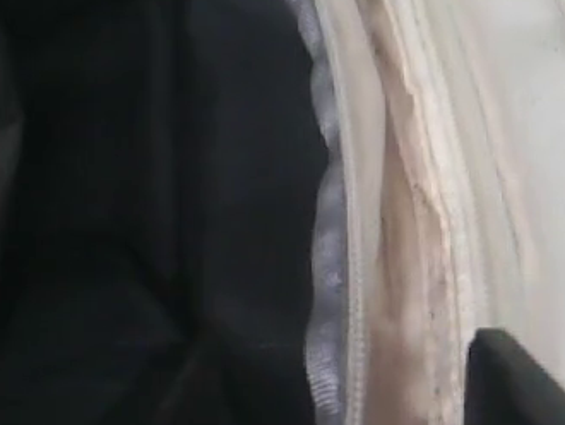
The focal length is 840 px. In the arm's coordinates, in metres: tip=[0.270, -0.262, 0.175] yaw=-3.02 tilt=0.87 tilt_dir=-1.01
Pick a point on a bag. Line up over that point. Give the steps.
Bag: pixel (324, 211)
Going straight down, the gripper lands at: (430, 419)
Gap right in the picture ≈ -0.016 m
Gap up in the picture ≈ 0.038 m
Picture right, in the arm's axes = (cos(yaw), sin(yaw)) = (cos(-3.02), sin(-3.02)) = (-0.993, -0.121)
Picture up, in the arm's axes = (-sin(yaw), cos(yaw)) = (0.121, -0.993)
Move = gap right × picture right + gap up × picture up = -0.016 × (-0.993, -0.121) + 0.038 × (0.121, -0.993) = (0.020, -0.036) m
Target = tip + move = (0.270, -0.262) + (0.020, -0.036) = (0.290, -0.298) m
Length of the move = √(0.020² + (-0.036)²) = 0.041 m
Already lined up (within 0.02 m)? 0.041 ≥ 0.02, so no
